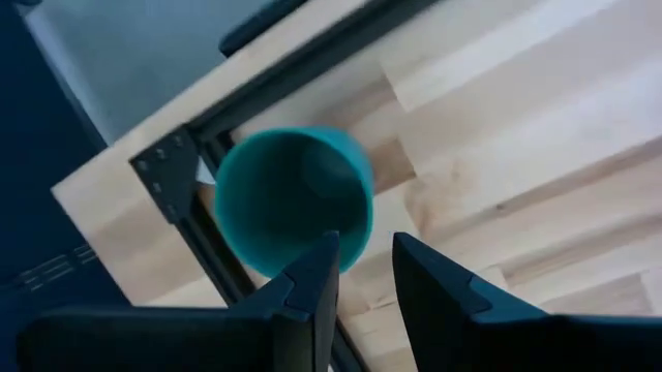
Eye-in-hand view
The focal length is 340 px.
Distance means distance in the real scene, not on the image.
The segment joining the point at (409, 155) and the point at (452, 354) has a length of 9.2 inches.
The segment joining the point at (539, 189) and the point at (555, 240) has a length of 1.7 inches.
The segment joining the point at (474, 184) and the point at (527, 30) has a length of 4.8 inches.
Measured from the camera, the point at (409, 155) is 11.2 inches away.
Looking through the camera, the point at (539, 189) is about 10.4 inches away.
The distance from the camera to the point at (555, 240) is 10.5 inches.
